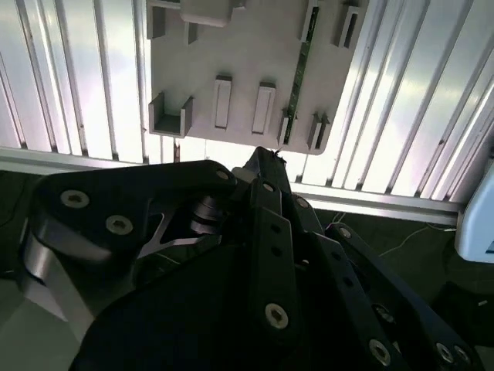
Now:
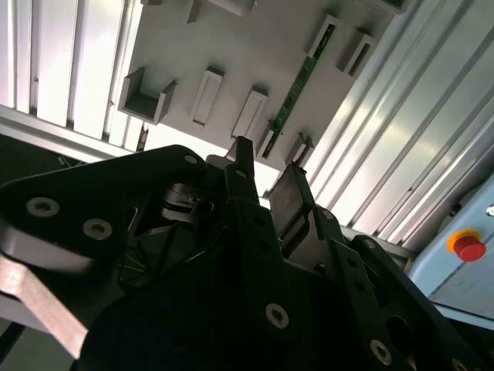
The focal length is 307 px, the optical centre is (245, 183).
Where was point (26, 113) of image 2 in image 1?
[80, 155]
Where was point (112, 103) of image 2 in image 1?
[145, 130]
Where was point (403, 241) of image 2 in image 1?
[449, 195]
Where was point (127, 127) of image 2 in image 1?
[162, 146]
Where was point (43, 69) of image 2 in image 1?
[85, 115]
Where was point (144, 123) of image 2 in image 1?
[175, 139]
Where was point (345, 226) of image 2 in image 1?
[383, 193]
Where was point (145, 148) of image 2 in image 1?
[178, 161]
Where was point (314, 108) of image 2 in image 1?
[322, 87]
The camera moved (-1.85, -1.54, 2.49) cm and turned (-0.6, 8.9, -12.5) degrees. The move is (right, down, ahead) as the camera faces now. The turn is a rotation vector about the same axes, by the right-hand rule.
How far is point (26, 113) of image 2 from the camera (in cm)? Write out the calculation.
Match in image 1: (80, 155)
Lens distortion: small
Without the rotation = (80, 155) rotated by (0.6, -8.9, 12.5) degrees = (24, 104)
Parallax in y = 104 - 113 = -9 px, too small to triangulate
Estimated depth ~ 33.1 cm
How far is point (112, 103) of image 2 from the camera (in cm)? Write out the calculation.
Match in image 1: (145, 130)
Lens distortion: small
Without the rotation = (145, 130) rotated by (0.6, -8.9, 12.5) degrees = (105, 96)
Parallax in x = 105 - 112 = -7 px, too small to triangulate
Estimated depth ~ 32.6 cm
